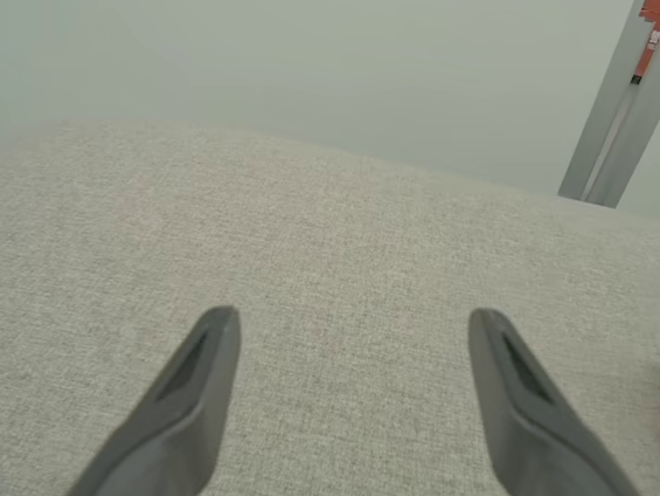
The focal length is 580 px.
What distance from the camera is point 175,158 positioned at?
398 millimetres

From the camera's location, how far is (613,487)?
66mm

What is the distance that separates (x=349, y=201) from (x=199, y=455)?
0.974 feet

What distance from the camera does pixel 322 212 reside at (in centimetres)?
34.8

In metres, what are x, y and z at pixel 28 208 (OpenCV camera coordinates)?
(-0.169, -0.022, 0.323)

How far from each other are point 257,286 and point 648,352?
0.194m

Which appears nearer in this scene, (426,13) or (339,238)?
(339,238)

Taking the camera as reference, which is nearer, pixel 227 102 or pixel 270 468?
pixel 270 468

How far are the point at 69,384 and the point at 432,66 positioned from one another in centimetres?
60.0

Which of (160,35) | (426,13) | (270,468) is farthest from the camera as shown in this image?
(160,35)

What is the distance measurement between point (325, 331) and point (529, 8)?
21.59 inches

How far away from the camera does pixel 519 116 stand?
28.08 inches

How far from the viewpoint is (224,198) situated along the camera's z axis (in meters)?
0.350

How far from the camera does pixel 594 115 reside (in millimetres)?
696

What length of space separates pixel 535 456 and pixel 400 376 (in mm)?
166

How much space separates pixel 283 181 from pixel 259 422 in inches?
7.97

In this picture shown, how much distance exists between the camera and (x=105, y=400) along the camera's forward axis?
0.699 ft

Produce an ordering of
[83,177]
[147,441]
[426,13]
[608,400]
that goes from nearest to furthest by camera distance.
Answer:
[147,441] → [608,400] → [83,177] → [426,13]

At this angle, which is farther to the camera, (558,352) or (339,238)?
(339,238)

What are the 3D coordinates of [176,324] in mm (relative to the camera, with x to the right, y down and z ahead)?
(-68, 34, 250)

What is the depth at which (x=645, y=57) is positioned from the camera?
0.654 m

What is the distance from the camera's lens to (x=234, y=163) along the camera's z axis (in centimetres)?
40.2

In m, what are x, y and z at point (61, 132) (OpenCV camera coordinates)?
(-0.199, -0.085, 0.430)
